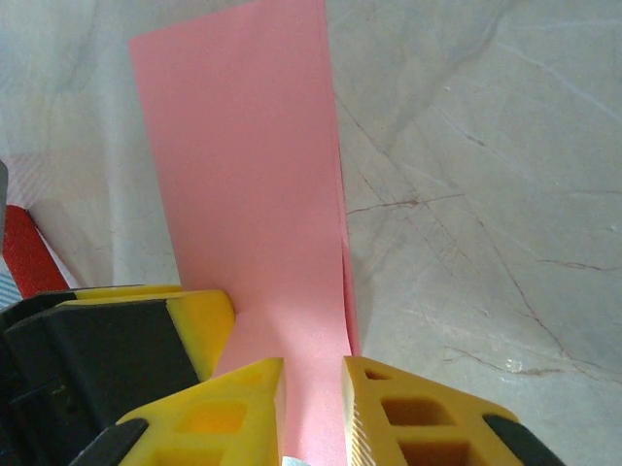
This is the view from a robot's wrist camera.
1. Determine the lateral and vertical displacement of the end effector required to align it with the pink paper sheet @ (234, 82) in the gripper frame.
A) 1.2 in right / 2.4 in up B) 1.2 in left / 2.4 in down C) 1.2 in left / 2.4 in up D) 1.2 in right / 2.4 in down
C
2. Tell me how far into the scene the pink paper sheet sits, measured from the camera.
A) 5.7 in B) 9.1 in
A
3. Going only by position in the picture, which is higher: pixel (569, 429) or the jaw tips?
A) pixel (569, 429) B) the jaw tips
B
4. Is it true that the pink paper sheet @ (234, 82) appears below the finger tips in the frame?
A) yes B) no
B
